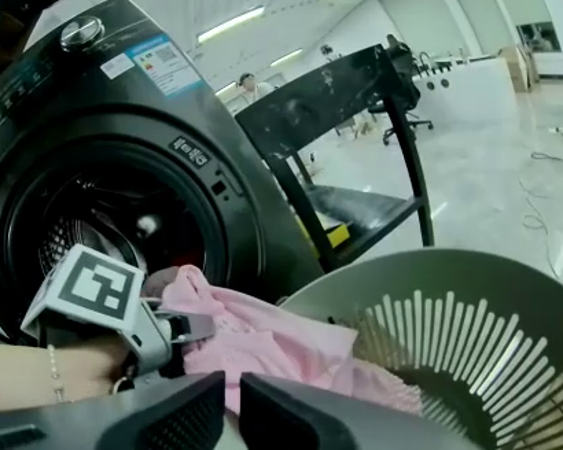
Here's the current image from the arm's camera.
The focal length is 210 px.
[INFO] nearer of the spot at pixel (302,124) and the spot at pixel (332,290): spot at pixel (332,290)
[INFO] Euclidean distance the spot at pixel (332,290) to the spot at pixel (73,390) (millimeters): 274
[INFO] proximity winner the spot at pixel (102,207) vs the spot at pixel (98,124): spot at pixel (98,124)
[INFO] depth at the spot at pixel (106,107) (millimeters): 205
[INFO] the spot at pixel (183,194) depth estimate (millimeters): 284
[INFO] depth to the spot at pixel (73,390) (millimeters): 63
